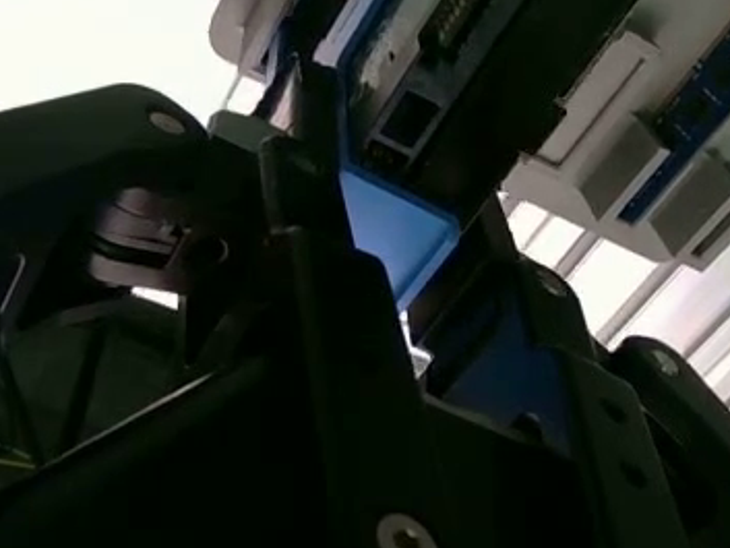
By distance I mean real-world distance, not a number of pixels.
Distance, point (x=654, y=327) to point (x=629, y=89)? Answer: Roughly 13.0 centimeters
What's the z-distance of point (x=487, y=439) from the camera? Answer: Roughly 9.5 centimeters
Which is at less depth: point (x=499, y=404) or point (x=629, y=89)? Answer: Point (x=499, y=404)
